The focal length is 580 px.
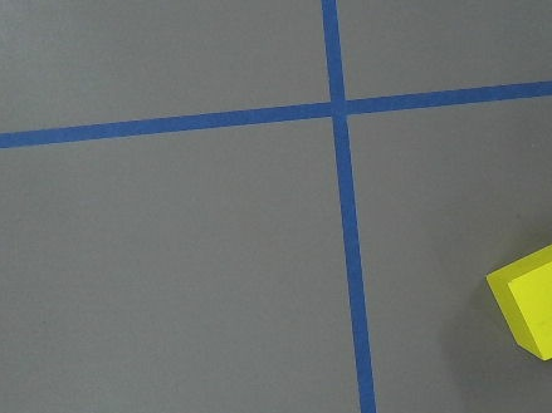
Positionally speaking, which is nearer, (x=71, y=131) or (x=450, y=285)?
(x=450, y=285)

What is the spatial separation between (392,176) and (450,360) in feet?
0.422

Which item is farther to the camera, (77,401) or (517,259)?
(77,401)

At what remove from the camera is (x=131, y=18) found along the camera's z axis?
1.344ft

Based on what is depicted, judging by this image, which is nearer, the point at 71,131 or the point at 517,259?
the point at 517,259

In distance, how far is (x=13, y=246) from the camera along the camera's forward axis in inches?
16.28

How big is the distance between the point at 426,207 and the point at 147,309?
20.0 cm

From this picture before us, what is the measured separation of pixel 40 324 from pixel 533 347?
320 mm

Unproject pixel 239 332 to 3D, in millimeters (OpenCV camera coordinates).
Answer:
(-24, 84, 396)

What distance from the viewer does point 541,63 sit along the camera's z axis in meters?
0.381

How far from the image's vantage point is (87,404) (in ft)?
1.330

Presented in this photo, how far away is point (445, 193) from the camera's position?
38.5cm

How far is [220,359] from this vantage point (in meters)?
0.397

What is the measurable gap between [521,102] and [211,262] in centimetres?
23.6

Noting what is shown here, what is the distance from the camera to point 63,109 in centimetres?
41.3

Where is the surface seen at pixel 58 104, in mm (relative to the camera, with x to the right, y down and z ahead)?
(-149, -70, 413)

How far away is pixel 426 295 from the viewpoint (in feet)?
1.263

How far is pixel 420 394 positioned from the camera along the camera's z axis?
15.10 inches

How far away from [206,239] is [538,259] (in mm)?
216

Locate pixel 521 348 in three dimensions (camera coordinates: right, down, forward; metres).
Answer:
(0.162, 0.094, 0.378)

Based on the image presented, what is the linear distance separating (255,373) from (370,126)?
18.3 cm
